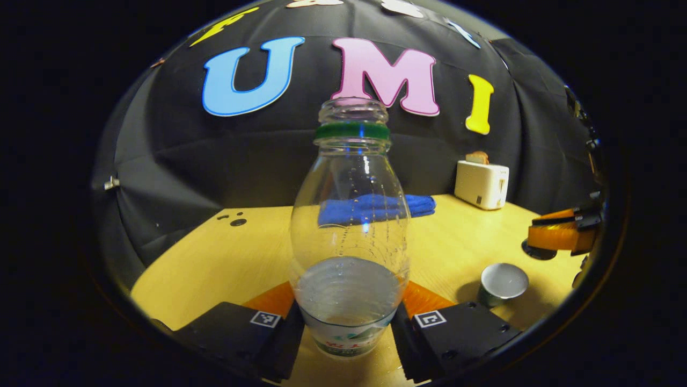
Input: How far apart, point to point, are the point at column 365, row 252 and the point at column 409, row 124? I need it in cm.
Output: ~51.1 cm
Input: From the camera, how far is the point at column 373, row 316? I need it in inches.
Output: About 2.6 in.
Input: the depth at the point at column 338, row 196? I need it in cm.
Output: Maybe 7.2 cm.
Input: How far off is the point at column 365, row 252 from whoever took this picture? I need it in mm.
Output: About 68 mm from the camera.
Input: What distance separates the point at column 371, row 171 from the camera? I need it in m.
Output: Estimated at 0.075 m.
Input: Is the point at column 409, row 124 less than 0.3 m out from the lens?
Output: No
